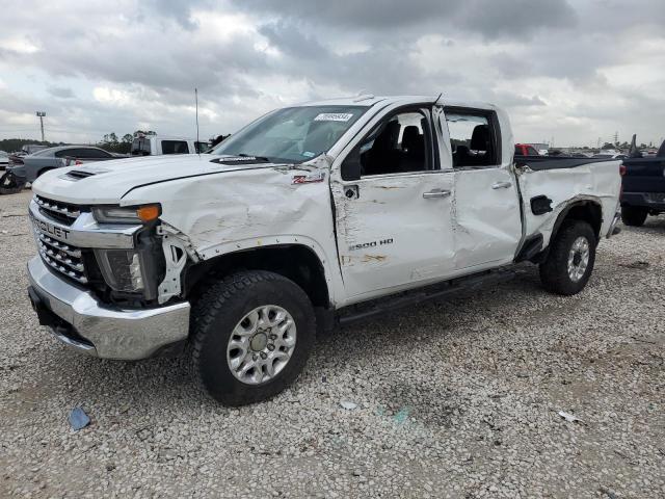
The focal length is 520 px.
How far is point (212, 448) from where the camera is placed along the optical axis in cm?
294

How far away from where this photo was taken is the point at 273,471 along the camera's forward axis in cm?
275

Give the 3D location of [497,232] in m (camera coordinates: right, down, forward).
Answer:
(1.43, -0.15, 4.55)

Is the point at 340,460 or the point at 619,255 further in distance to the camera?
the point at 619,255

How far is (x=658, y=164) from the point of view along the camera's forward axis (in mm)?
9461

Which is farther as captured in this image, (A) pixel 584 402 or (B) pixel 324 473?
(A) pixel 584 402

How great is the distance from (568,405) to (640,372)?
91cm

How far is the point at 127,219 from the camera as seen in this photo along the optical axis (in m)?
2.79

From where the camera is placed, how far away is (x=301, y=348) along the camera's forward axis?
346 centimetres

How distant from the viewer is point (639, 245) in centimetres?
863

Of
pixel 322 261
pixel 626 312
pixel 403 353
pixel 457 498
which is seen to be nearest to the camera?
pixel 457 498

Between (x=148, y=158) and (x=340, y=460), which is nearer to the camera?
(x=340, y=460)

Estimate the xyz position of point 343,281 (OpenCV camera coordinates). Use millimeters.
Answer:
(74, 216, 3576)

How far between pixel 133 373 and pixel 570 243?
14.3ft

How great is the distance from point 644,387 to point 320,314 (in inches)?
91.8

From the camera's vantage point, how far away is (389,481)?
2678mm

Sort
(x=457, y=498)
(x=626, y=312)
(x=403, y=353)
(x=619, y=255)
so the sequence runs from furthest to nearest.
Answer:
(x=619, y=255), (x=626, y=312), (x=403, y=353), (x=457, y=498)

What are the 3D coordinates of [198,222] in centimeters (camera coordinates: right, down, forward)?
(-74, -15, 291)

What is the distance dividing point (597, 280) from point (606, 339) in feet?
6.91

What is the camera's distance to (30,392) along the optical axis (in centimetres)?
353

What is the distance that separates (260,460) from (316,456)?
0.31 m

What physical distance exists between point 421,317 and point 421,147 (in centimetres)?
168

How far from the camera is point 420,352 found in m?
4.20
